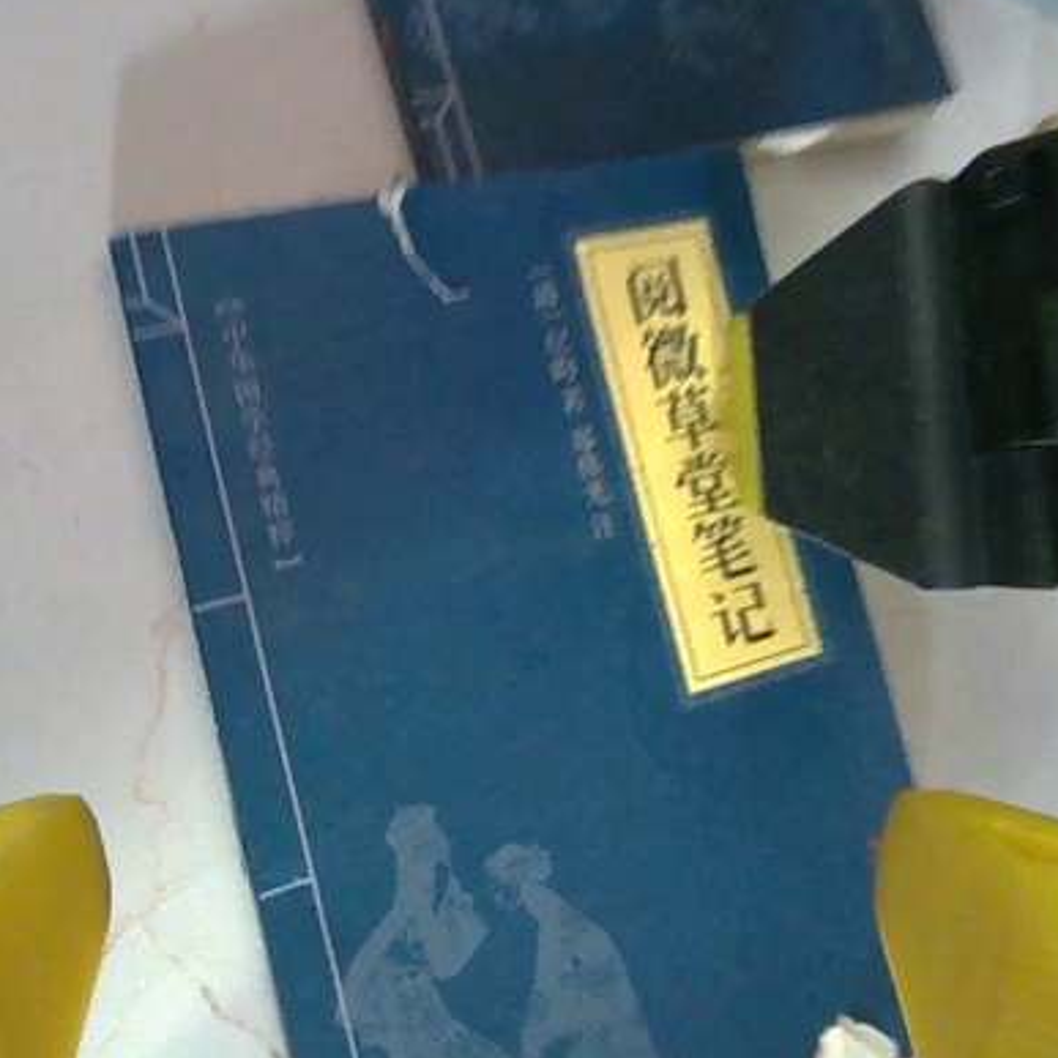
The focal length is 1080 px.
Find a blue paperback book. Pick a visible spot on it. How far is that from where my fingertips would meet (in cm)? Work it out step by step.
Where the fingertips would meet: at (492, 849), depth ~ 9.4 cm
Blue paperback book: at (561, 736), depth ~ 19.8 cm
Forward = object depth - fingertip depth = 19.8 - 9.4 = 10.4 cm
Right of the fingertips ~ 1.5 cm
Down from the fingertips ~ 1.8 cm
Distance = sqrt(forward**2 + right**2 + down**2) = sqrt(10.4**2 + 1.5**2 + 1.8**2) = 10.7 cm
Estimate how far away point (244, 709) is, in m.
0.184
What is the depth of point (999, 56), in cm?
29.0
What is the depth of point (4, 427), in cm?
18.6
